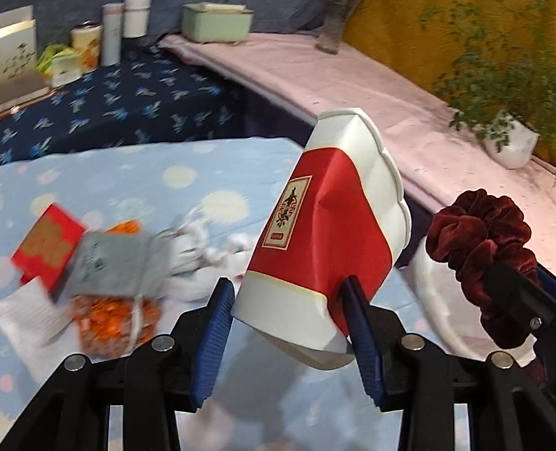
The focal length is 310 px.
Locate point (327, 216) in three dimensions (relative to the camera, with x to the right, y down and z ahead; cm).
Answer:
(1.6, -0.3, 10.2)

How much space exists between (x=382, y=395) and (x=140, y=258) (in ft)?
0.823

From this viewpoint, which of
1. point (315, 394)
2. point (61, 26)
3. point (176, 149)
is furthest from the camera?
point (61, 26)

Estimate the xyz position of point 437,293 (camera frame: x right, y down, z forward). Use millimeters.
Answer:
(200, 88, 347)

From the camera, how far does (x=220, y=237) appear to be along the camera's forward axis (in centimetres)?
36.7

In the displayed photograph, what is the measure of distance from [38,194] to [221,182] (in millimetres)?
275

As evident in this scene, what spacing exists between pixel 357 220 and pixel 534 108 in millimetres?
931

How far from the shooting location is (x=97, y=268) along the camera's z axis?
25.7 cm

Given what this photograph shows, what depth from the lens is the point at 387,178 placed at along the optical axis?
12.5cm

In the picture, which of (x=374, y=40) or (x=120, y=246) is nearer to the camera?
(x=120, y=246)

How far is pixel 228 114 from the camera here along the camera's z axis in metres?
0.822

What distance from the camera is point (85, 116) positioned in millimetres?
531

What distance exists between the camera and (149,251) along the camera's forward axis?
10.67 inches

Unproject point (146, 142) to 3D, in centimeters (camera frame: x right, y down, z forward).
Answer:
(-30.8, -18.9, 65.6)

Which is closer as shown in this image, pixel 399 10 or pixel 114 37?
pixel 114 37

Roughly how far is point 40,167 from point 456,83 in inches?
37.17

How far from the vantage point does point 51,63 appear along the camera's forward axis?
560 millimetres

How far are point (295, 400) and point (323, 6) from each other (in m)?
1.388

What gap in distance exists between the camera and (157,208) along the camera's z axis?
0.375m

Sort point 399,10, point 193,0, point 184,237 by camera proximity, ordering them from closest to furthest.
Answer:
point 184,237 < point 193,0 < point 399,10

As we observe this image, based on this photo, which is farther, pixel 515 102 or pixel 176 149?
pixel 515 102

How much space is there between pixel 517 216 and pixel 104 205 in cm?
41.7

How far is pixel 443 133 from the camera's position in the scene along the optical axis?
72.0 cm
